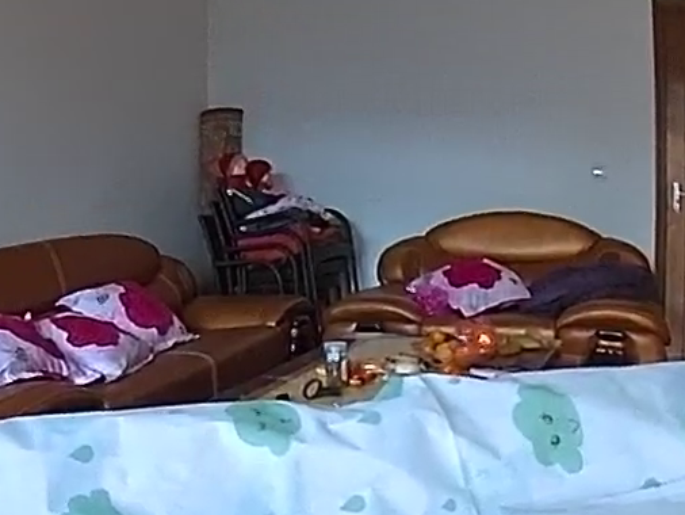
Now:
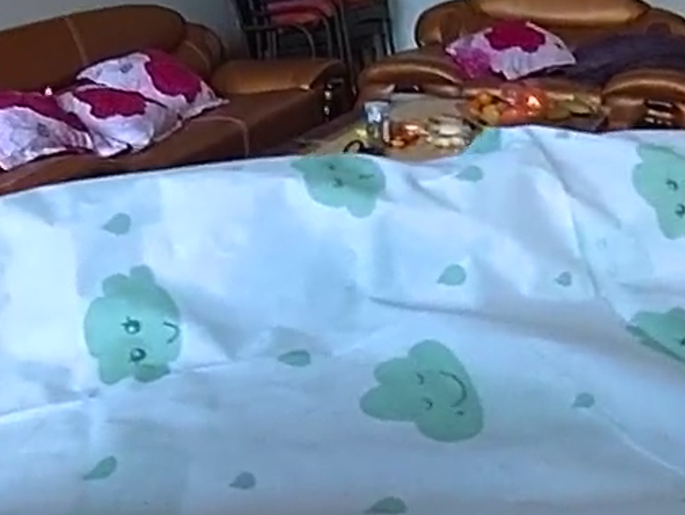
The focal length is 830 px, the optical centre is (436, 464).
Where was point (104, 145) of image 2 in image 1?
[79, 373]
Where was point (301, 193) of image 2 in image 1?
[231, 435]
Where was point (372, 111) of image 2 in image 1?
[331, 350]
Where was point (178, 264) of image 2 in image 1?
[130, 491]
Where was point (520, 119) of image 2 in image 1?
[466, 359]
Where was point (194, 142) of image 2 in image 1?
[164, 376]
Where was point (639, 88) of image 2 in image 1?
[590, 320]
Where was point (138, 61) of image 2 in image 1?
[114, 292]
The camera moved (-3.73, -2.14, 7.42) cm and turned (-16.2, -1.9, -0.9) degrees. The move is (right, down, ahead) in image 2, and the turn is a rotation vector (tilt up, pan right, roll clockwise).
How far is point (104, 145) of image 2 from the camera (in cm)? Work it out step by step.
Match in image 1: (79, 373)
Lens distortion: too large to triangulate
Depth by eye ≈ 229.2 cm
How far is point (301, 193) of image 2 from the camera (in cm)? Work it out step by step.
Match in image 1: (231, 435)
Lens distortion: too large to triangulate
Depth by eye ≈ 37.3 cm
